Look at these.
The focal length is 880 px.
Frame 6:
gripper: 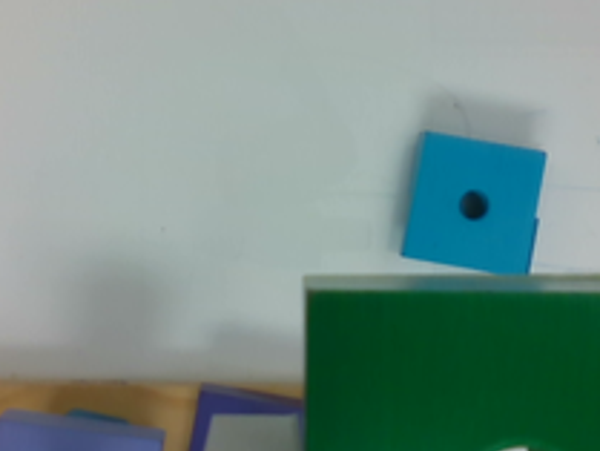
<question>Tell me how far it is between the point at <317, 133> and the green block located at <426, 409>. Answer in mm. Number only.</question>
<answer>398</answer>
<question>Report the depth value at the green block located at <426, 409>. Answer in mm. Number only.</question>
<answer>108</answer>
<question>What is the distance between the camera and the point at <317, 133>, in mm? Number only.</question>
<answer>499</answer>
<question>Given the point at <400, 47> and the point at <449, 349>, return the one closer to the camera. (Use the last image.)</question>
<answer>point at <449, 349></answer>
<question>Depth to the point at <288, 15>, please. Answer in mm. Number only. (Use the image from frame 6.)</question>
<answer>495</answer>
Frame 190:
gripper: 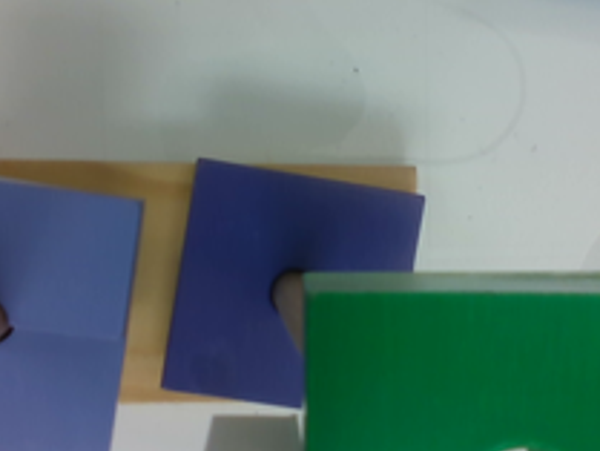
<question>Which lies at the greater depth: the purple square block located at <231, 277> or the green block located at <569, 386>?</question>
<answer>purple square block</answer>
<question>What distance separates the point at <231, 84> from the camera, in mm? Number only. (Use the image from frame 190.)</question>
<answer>324</answer>
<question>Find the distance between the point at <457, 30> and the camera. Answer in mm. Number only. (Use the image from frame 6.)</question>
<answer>501</answer>
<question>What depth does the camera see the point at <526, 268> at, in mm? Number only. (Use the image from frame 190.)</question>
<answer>340</answer>
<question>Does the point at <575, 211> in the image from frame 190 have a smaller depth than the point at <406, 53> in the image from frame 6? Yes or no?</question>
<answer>Yes</answer>
